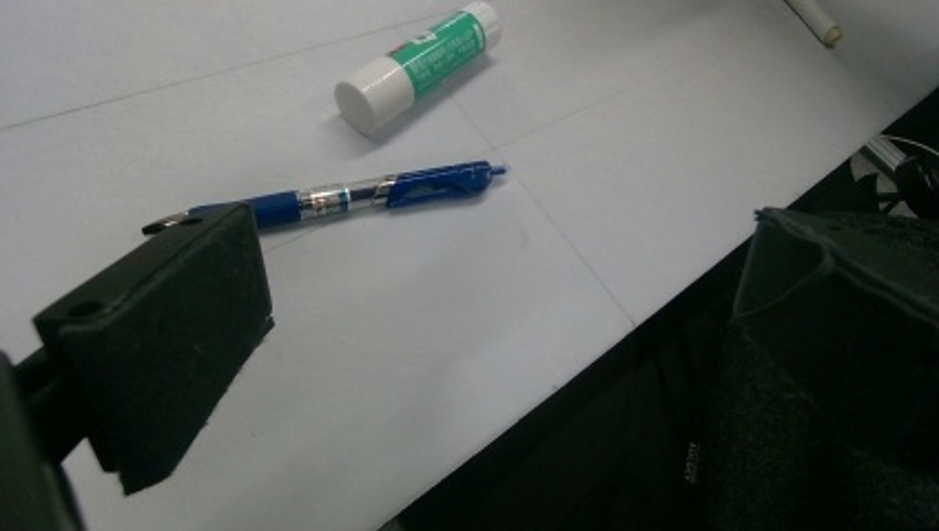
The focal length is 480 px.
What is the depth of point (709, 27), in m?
0.334
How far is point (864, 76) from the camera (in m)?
0.357
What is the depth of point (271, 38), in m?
0.235
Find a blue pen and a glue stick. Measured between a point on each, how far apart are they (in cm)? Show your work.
Blue pen: pixel (457, 182), depth ≈ 21.4 cm
Glue stick: pixel (401, 76), depth ≈ 21.3 cm
Difference in the image plane ≈ 5.3 cm
Depth difference = 21.4 - 21.3 = 0.1 cm
Total distance = √(difference in the image plane² + depth difference²) = √(5.3² + 0.1²) = 5.3 cm
